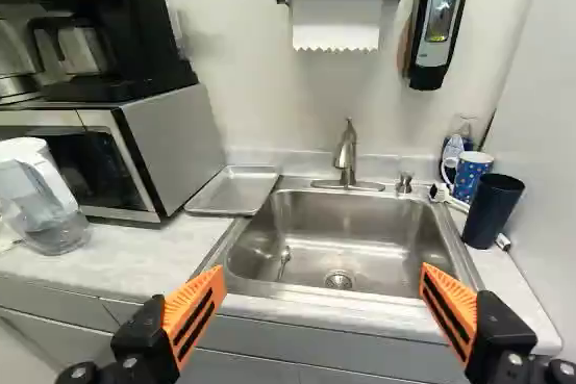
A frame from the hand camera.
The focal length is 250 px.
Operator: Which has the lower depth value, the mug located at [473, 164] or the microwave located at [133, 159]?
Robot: the microwave
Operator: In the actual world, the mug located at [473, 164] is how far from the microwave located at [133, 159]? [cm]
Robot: 87.2 cm
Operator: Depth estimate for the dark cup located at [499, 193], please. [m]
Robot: 0.511 m
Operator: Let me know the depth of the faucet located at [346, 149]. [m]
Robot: 0.632 m
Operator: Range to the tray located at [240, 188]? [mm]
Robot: 864 mm
